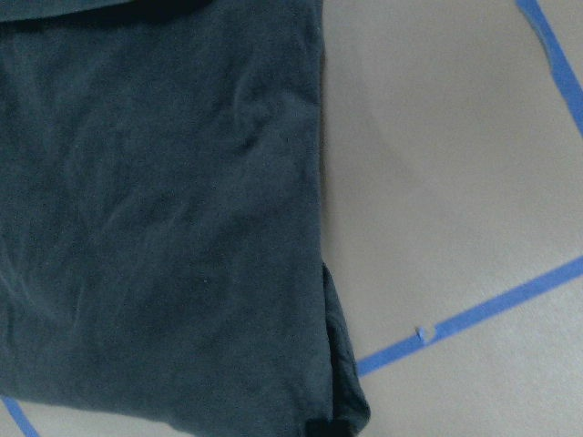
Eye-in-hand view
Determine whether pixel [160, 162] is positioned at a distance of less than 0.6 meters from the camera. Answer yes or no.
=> Yes
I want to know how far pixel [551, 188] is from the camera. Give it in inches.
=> Around 8.9 inches
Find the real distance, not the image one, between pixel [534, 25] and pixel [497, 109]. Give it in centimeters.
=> Around 4.5 centimeters
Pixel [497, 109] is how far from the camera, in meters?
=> Around 0.223 meters
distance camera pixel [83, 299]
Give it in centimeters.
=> Around 25.0 centimeters
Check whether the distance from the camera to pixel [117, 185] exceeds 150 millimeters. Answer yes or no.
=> Yes
